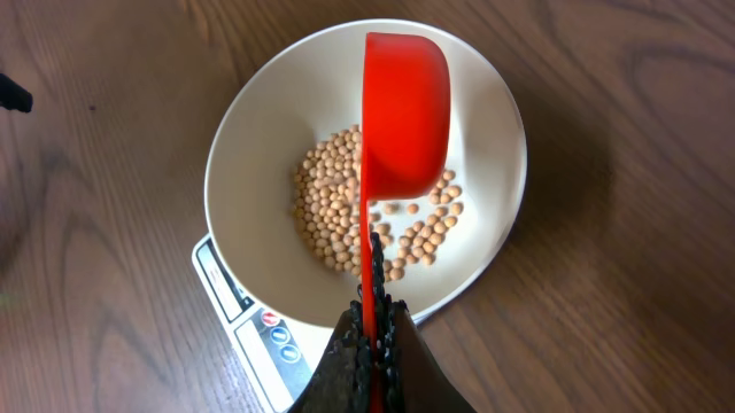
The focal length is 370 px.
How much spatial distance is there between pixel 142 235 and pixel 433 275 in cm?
27.5

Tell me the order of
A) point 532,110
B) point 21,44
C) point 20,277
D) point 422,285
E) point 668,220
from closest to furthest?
point 422,285
point 668,220
point 532,110
point 20,277
point 21,44

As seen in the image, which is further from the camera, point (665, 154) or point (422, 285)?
point (665, 154)

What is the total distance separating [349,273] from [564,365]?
143 mm

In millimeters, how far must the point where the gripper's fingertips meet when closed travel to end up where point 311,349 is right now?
171

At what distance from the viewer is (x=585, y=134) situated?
10.33 inches

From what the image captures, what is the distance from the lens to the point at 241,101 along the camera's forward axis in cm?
22.0

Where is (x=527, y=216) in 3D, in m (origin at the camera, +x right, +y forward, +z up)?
(0.113, 0.257, -0.008)

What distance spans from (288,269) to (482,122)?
0.140 m

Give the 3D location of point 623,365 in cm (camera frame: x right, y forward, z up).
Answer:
(15.4, 21.9, -9.6)

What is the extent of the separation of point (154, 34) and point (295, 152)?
292mm

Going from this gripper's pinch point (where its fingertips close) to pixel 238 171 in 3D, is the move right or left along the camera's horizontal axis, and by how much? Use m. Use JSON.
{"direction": "left", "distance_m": 0.076}

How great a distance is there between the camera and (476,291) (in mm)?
252

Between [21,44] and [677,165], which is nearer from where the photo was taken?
[677,165]

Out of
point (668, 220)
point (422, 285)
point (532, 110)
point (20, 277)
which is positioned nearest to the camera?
point (422, 285)

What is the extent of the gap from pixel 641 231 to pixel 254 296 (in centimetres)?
23.9

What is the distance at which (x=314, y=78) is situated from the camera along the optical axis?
23.6 cm

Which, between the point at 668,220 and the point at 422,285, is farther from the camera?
the point at 668,220

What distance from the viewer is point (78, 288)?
0.344 metres

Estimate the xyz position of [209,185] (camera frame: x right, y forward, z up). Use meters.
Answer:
(-0.086, 0.208, 0.011)

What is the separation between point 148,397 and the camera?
0.962 ft

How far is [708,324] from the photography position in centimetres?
21.4

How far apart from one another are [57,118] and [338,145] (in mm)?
372

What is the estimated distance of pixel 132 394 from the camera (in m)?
0.298

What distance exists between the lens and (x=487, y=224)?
19.5 centimetres

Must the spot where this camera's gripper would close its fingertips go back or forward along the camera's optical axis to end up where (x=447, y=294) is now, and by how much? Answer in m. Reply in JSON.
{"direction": "forward", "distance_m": 0.065}

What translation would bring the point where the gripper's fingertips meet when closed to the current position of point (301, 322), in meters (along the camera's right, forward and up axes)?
(-0.028, 0.075, -0.019)
